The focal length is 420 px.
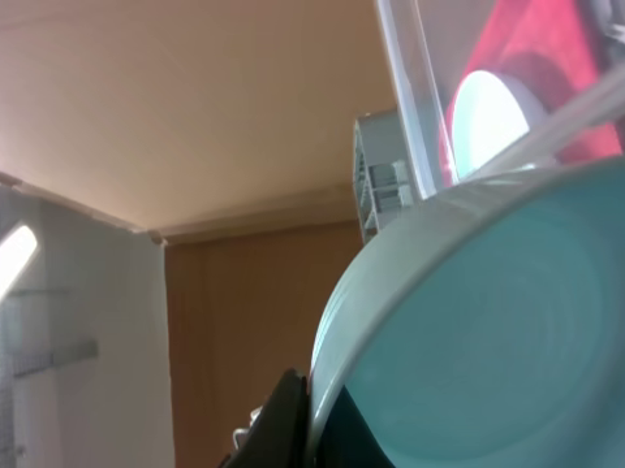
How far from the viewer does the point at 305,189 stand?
0.988m

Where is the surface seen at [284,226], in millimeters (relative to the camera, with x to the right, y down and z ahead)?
(-76, -20, 1148)

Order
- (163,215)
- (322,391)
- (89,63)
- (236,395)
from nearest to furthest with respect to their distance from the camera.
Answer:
1. (322,391)
2. (89,63)
3. (163,215)
4. (236,395)

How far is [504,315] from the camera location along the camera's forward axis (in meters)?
0.130

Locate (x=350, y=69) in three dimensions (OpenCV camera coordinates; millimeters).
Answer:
(55, -235, 602)

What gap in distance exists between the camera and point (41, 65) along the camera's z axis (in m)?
0.496

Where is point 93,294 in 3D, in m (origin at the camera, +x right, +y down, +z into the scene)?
(-1.383, 0.382, 2.645)

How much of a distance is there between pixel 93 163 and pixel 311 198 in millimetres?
495

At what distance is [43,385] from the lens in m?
2.515

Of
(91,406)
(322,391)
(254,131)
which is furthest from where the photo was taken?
(91,406)

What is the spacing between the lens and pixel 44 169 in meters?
0.716

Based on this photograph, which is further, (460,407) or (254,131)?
(254,131)

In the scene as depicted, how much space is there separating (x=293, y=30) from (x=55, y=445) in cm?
298.1

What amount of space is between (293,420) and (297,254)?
3.597 ft

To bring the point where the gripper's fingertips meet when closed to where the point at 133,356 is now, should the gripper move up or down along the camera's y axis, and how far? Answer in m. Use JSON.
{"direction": "down", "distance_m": 0.729}

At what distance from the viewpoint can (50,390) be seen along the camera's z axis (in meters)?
2.549

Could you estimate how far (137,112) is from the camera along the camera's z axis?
2.007 ft

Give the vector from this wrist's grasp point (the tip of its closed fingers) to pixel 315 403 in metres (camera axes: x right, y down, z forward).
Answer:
(0.001, -0.006, -0.023)

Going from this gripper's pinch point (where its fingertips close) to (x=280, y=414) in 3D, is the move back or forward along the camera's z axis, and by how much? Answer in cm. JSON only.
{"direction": "back", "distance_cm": 2.5}

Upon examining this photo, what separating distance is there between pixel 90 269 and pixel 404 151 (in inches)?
103.67

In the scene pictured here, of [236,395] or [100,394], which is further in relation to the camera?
[100,394]

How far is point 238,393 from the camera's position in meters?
1.134

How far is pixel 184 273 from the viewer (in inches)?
46.09

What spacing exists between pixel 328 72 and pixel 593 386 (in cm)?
54.2

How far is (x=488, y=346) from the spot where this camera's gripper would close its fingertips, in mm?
69

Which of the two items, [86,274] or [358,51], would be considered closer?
[358,51]

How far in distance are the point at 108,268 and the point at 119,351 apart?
0.525 meters
